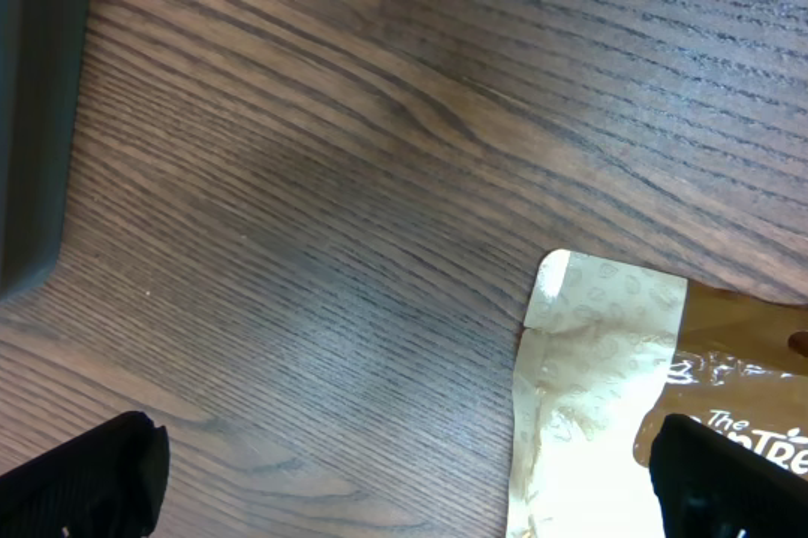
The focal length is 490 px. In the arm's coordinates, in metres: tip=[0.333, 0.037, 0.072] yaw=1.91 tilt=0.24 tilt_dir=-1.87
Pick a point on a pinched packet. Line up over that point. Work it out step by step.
Pinched packet: at (648, 345)
Where the gripper would land: (432, 297)
Error right in the picture ≈ 0.073 m
Error up in the picture ≈ -0.011 m
Picture right, in the arm's axes = (cos(yaw), sin(yaw)) = (cos(1.91), sin(1.91)) = (-0.333, 0.943)
Picture up, in the arm's axes = (-sin(yaw), cos(yaw)) = (-0.943, -0.333)
Move = error right × picture right + error up × picture up = 0.073 × (-0.333, 0.943) + (-0.011) × (-0.943, -0.333) = (-0.014, 0.073) m
New position = tip + move = (0.333, 0.037) + (-0.014, 0.073) = (0.319, 0.110) m
Distance to move = √((-0.014)² + 0.073²) = 0.074 m
Lined up already (within 0.02 m)? 0.074 ≥ 0.02, so no
